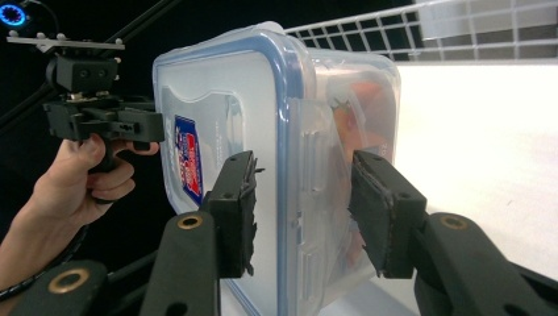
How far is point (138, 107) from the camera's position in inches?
11.40

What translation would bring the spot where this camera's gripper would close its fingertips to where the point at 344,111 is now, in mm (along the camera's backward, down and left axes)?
(6, -24, -15)

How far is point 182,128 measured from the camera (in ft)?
0.74

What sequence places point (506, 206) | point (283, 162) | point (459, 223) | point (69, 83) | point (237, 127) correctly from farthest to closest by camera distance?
point (506, 206) → point (69, 83) → point (237, 127) → point (283, 162) → point (459, 223)

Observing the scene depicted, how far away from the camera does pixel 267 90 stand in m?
0.09

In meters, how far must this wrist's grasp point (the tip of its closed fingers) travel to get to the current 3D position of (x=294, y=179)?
0.02

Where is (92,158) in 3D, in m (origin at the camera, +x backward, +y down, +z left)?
(-0.255, 0.001, 0.167)

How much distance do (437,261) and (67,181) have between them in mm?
309

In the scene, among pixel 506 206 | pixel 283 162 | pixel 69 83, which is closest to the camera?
pixel 283 162

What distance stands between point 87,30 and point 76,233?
878 mm

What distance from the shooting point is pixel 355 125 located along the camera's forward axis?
11.4 centimetres

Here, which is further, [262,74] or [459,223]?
[262,74]

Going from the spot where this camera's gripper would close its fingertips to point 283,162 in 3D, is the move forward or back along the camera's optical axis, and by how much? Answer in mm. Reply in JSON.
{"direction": "back", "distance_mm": 23}

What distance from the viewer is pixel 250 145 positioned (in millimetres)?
118

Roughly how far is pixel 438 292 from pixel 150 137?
24.3 cm

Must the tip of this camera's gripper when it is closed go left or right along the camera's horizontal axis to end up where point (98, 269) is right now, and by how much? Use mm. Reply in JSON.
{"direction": "left", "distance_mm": 44}

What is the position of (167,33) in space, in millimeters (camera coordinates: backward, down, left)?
(-1030, -449, 400)

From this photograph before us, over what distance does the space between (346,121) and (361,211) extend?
35mm

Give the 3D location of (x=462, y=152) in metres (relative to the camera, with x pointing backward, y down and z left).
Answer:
(-0.406, -0.008, -0.263)

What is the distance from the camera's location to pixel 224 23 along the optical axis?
1126 millimetres

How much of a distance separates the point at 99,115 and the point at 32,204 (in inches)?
5.10

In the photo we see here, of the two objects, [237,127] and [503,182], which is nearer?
[237,127]

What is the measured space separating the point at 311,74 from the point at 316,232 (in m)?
0.05

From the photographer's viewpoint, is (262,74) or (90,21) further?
(90,21)

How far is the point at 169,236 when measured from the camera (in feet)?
0.21

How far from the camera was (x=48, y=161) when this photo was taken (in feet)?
3.23

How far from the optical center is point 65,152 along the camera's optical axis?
264mm
